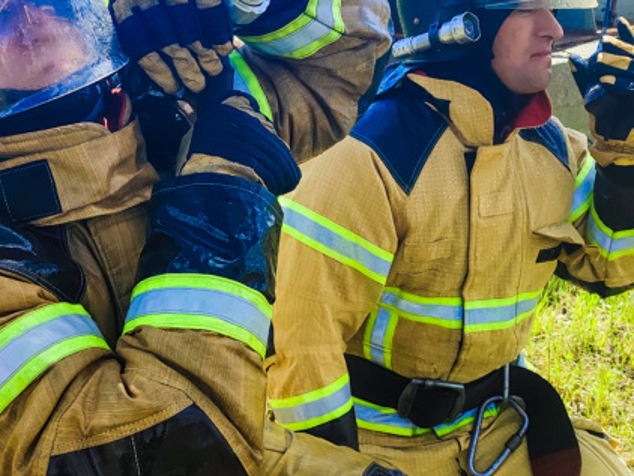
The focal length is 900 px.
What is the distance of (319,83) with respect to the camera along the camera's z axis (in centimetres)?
215

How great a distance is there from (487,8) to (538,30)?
15 cm

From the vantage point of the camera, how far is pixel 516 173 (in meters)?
2.48

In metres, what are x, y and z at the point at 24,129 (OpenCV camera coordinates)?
(-0.49, -0.18, 1.51)

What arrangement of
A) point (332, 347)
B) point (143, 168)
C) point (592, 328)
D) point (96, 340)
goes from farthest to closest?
1. point (592, 328)
2. point (332, 347)
3. point (143, 168)
4. point (96, 340)

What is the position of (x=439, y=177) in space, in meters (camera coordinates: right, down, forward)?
(0.32, -0.16, 2.38)

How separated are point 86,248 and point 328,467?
0.72 meters

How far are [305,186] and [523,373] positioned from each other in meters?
0.83

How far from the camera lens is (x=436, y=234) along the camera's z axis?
2.35 meters

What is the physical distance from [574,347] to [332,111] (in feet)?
7.04

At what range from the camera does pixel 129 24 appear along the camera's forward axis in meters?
1.57

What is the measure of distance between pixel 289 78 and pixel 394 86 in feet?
1.58

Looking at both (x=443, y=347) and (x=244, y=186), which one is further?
(x=443, y=347)

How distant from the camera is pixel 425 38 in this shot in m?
2.42

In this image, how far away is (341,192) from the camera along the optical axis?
2.29 m

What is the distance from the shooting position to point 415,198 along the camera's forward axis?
2.34m

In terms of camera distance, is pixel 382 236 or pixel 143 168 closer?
pixel 143 168

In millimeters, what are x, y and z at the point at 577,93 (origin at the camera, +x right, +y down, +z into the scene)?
(1486, -822, 5212)

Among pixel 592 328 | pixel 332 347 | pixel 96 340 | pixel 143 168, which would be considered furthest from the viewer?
pixel 592 328

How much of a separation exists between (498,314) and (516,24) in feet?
2.56

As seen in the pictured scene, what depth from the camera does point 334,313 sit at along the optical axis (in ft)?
7.36

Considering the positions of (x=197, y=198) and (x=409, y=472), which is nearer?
(x=197, y=198)

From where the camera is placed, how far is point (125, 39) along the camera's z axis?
5.18 ft
